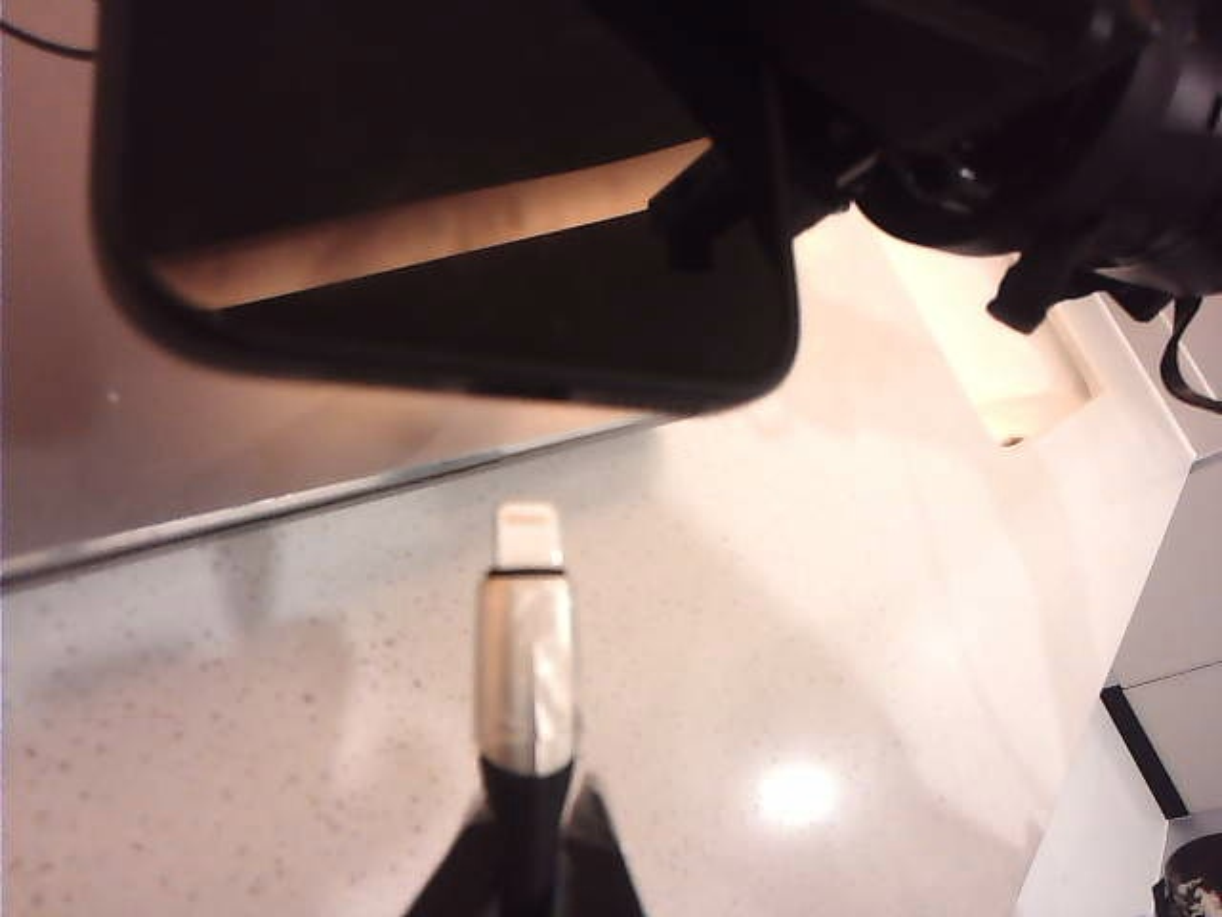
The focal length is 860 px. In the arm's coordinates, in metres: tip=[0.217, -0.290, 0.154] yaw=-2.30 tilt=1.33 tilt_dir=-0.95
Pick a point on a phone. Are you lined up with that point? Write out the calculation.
Phone: at (461, 213)
Where the gripper would land, going straight down: below the image
Gap right in the image ~ -0.036 m
Gap up in the image ~ 0.048 m
Image right, in the arm's axes = (cos(yaw), sin(yaw)) = (cos(-2.30), sin(-2.30)) = (-0.666, -0.746)
Image up, in the arm's axes = (-sin(yaw), cos(yaw)) = (0.746, -0.666)
Move = gap right * image right + gap up * image up = -0.036 * (-0.666, -0.746) + 0.048 * (0.746, -0.666) = (0.060, -0.005) m
Goal = tip + move = (0.217, -0.290) + (0.060, -0.005) = (0.277, -0.295) m
Length of the move = sqrt(0.060**2 + (-0.005)**2) = 0.060 m
Lined up (within 0.02 m)? 0.060 >= 0.02, so no
